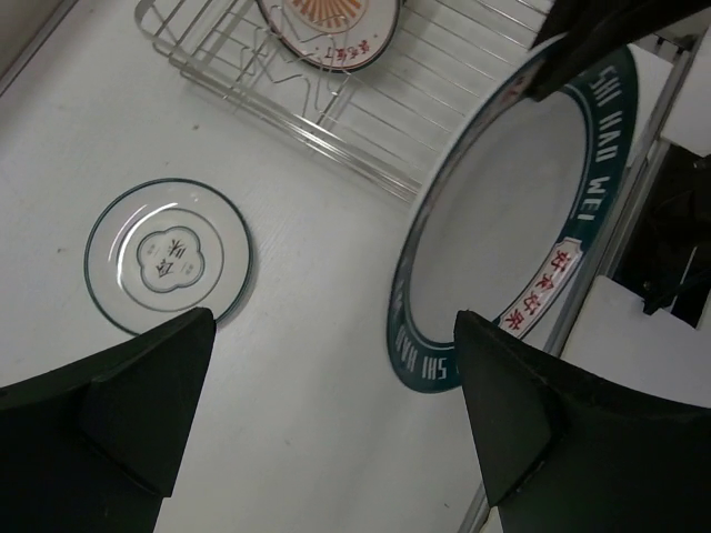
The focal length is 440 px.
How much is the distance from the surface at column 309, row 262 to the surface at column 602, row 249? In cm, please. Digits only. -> 34.7
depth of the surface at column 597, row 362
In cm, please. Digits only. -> 48.8
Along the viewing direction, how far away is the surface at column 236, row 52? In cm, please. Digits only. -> 53.3
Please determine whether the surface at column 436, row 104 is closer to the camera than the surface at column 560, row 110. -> No.
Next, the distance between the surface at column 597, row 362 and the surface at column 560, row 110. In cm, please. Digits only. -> 38.3
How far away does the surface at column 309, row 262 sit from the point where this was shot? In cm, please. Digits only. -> 49.5
